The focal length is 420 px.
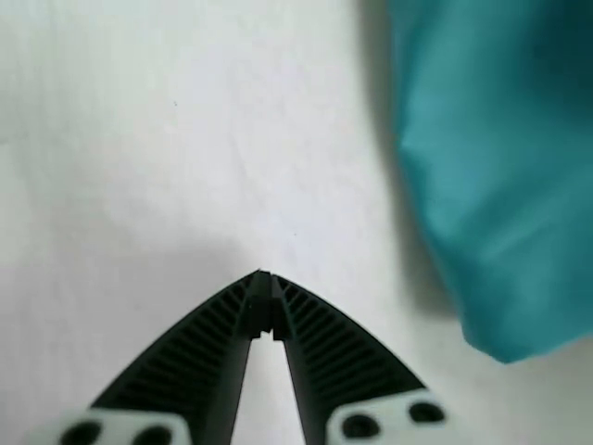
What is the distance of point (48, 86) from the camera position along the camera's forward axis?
0.161 m

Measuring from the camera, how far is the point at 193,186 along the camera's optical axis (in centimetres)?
15.4

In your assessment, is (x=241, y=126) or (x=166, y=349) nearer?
(x=166, y=349)

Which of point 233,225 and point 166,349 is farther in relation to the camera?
point 233,225

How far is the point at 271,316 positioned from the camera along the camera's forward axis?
4.65 inches

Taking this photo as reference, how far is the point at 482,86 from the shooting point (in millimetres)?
146

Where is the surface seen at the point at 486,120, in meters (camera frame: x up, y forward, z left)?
(0.035, 0.146, -0.066)

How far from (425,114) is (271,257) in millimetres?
73

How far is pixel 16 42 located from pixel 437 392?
0.204 m

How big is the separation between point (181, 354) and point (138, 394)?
1.3 cm

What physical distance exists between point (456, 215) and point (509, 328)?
4.1cm

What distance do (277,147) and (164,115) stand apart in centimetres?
4.4

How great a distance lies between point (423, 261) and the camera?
14.7cm

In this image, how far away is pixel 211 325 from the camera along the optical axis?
0.103 metres

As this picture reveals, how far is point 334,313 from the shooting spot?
0.352ft

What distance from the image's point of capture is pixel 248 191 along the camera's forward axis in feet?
0.499

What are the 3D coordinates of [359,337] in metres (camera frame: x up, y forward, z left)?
(-0.027, 0.098, -0.015)

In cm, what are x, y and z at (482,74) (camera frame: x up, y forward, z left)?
(5.1, 14.5, -6.4)

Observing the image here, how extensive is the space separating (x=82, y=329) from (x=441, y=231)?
135 mm

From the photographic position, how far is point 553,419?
0.141 metres
